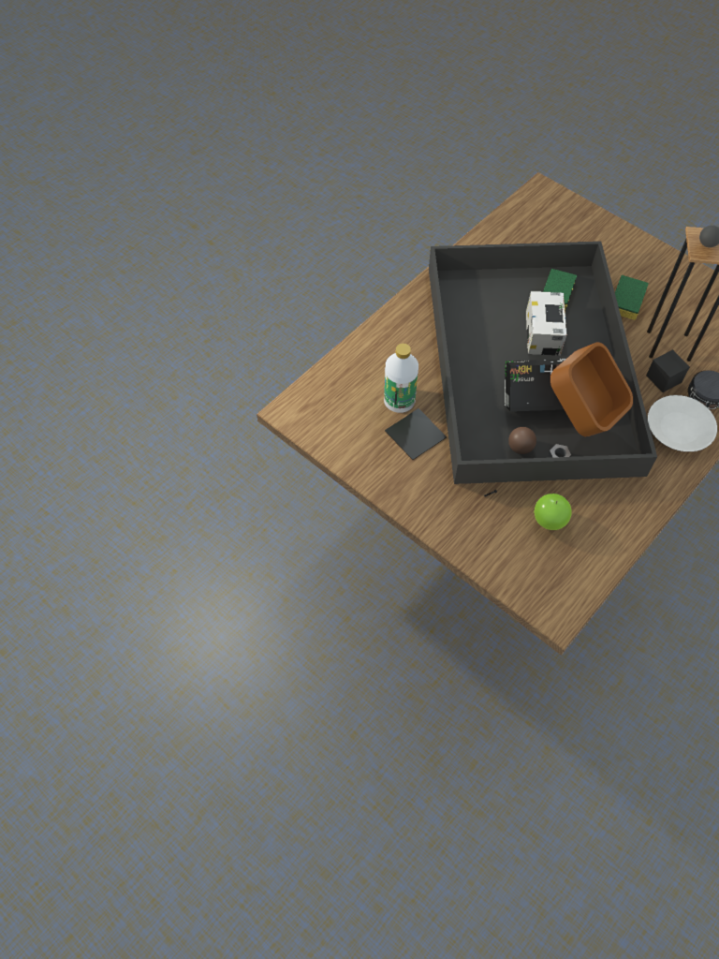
> please estimate depth for the tile at <415, 434>
[A] 3.09m
[B] 8.02m
[C] 4.98m
[D] 1.92m
D
> distance from camera to the sponge at <630, 296>?
[A] 1.44m
[B] 2.09m
[C] 0.69m
[D] 1.00m
B
> What's the distance to the tray at <592, 390> from the camera position?
[A] 0.86m
[B] 1.86m
B
> Which one is farther, camera-wise: the bottle at <401, 379> or point <91, 38>?
[A] point <91, 38>
[B] the bottle at <401, 379>
A
> farther from camera: point <456, 324> or point <233, 4>?
[A] point <456, 324>
[B] point <233, 4>
B
> What depth does the camera see point <587, 803> at?
[A] 1.21m
[B] 2.15m
[C] 3.84m
B
